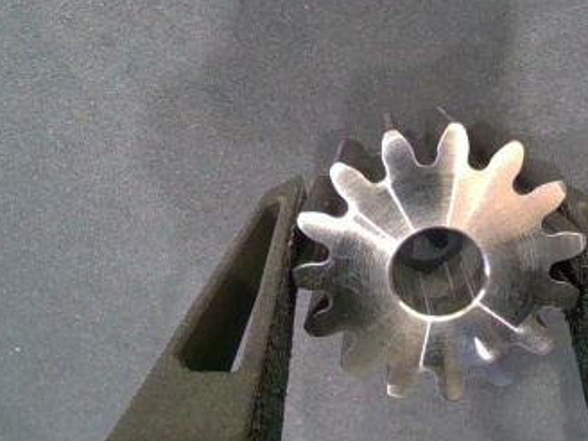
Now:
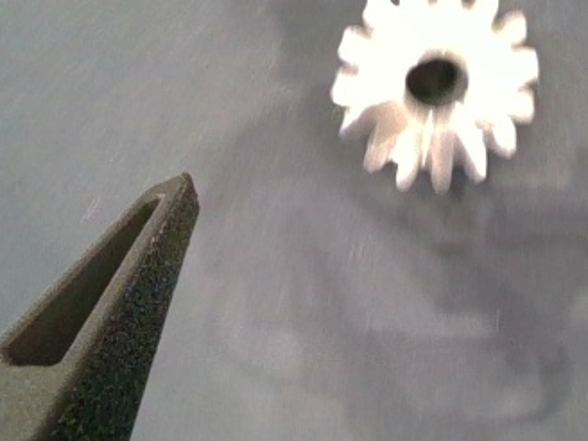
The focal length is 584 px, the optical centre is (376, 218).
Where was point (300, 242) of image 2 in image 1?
hidden
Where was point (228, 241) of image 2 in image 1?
hidden
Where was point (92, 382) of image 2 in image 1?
on the gripper
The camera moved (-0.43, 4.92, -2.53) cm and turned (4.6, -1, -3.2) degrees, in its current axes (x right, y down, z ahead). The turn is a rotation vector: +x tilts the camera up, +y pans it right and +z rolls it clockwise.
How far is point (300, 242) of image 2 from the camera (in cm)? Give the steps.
In image 1: hidden, so can't triangulate
Depth ≈ 18.7 cm
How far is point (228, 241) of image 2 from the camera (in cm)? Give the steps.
In image 1: hidden, so can't triangulate
Depth ≈ 18.7 cm
